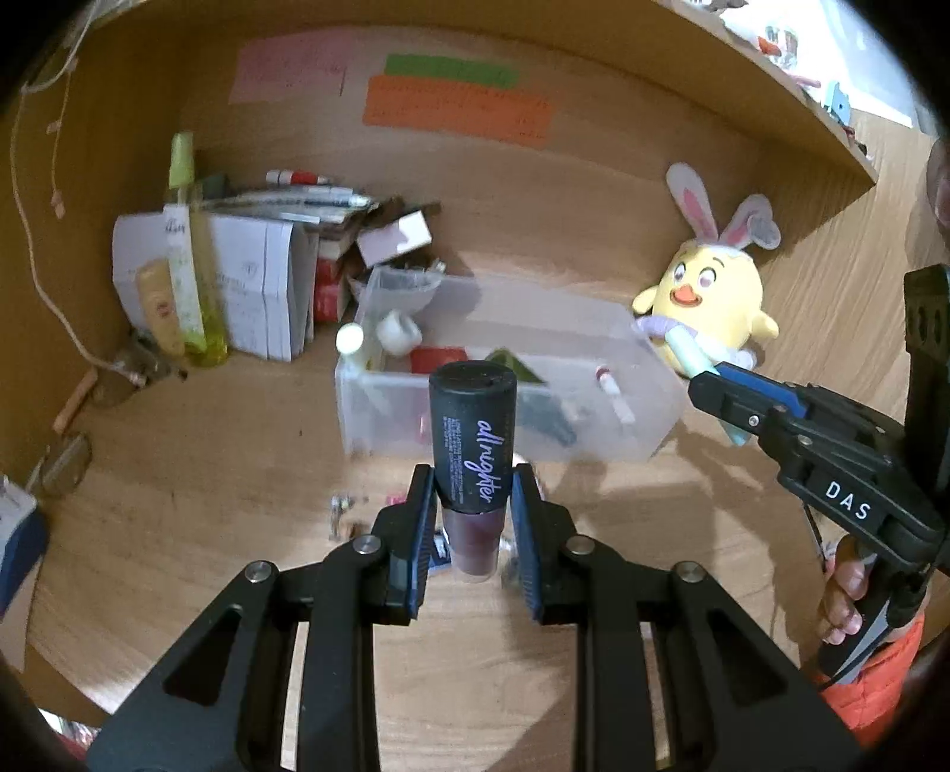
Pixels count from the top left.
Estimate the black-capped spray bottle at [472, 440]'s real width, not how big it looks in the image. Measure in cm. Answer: About 2 centimeters.
